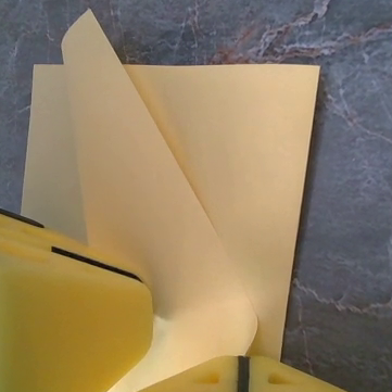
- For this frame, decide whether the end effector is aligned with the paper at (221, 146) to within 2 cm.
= No.
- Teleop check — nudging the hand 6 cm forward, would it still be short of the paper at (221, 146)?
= No.
